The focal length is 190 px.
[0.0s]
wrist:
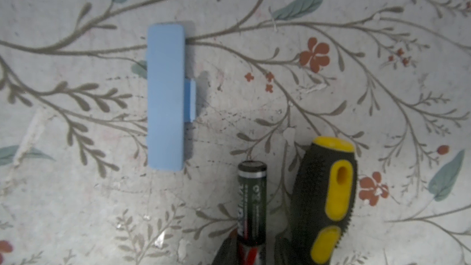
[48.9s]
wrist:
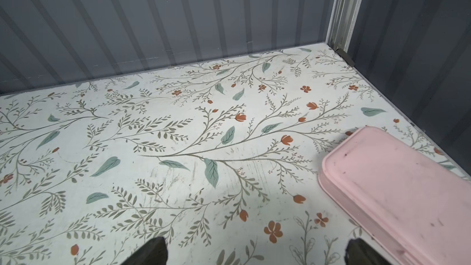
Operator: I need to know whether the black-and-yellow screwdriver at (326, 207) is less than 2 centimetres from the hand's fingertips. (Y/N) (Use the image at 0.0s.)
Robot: N
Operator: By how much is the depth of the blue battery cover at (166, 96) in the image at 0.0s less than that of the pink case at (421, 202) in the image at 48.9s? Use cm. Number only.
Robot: 7.7
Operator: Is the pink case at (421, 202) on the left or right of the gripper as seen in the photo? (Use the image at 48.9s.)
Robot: right
